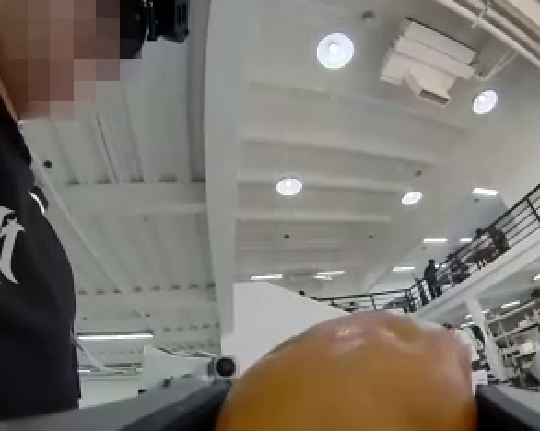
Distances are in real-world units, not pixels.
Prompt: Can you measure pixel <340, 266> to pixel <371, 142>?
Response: 13.2ft

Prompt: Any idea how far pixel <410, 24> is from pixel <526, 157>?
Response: 11.7ft

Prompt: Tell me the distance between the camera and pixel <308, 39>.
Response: 12.7ft

